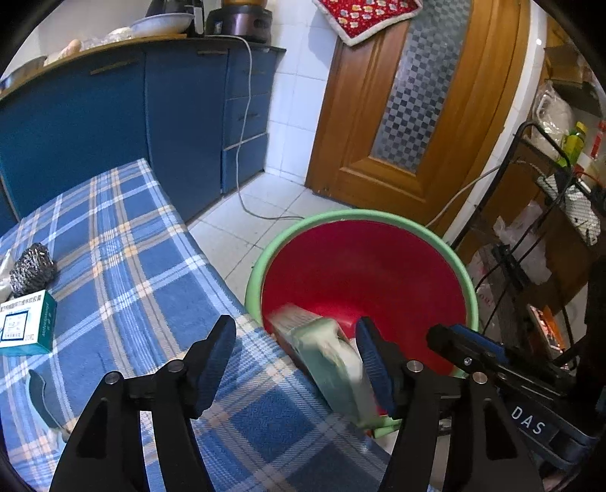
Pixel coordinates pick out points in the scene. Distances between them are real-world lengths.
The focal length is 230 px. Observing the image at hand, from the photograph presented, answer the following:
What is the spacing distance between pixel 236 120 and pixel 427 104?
878mm

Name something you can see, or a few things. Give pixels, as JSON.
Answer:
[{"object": "blurred pale green box", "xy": [326, 360]}]

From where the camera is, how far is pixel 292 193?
1.29 metres

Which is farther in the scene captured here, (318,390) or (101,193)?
(101,193)

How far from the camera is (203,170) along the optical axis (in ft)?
2.92

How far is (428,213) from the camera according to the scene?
3.599 ft

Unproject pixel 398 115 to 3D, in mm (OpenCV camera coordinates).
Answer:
(461, -657, 856)

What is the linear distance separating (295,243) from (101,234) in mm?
217

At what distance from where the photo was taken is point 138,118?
46.8 cm

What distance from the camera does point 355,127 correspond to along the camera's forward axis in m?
0.96

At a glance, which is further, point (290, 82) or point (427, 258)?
point (290, 82)

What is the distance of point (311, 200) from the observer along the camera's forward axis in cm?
127.2

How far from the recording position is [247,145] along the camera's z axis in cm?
108.2

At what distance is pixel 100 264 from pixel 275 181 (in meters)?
1.27

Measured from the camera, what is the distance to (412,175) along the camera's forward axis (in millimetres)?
1018

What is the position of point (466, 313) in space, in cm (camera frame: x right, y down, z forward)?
(18.8, 6.1, 20.6)

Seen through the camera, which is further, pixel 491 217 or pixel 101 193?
pixel 491 217
